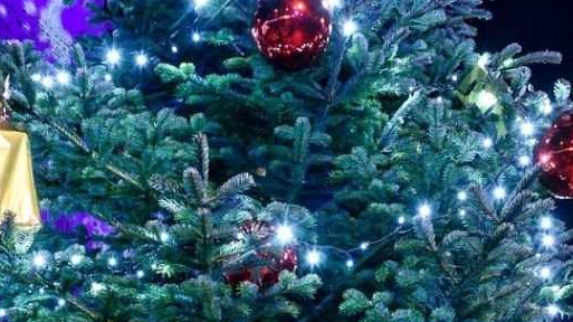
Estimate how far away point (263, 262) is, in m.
4.059
